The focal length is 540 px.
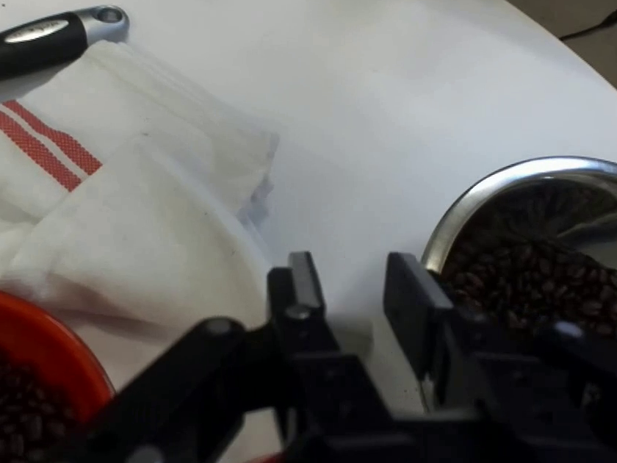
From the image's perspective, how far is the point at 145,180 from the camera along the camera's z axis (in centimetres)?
25.5

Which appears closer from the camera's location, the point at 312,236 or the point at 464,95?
the point at 312,236

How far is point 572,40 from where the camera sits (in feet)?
5.622

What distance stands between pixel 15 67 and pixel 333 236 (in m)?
0.206

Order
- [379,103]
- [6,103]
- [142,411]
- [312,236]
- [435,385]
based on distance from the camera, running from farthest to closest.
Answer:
[379,103], [312,236], [6,103], [435,385], [142,411]

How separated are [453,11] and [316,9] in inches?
4.14

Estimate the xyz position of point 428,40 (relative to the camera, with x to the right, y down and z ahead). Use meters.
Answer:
(0.085, -0.137, 0.399)

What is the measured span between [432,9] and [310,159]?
6.49 inches

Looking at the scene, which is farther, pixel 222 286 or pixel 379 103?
pixel 379 103

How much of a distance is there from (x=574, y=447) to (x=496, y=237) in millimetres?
236

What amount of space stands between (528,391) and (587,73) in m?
0.392

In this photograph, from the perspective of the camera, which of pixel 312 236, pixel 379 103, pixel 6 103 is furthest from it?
pixel 379 103

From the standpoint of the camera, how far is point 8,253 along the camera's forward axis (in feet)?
0.798

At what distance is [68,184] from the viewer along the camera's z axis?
0.258 m

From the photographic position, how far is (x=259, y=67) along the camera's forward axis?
0.358 meters

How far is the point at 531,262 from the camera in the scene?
319mm

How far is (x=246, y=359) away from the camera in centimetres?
11.9

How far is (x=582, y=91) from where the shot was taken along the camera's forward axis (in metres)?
0.415

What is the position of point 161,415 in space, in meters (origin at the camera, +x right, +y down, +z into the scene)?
(-0.026, 0.032, 0.093)

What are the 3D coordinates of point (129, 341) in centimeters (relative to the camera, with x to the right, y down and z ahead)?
(-9.0, 5.5, 26.3)

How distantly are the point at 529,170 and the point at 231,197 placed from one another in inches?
5.79

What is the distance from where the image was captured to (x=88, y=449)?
0.084 metres

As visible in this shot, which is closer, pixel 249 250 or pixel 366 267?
pixel 249 250
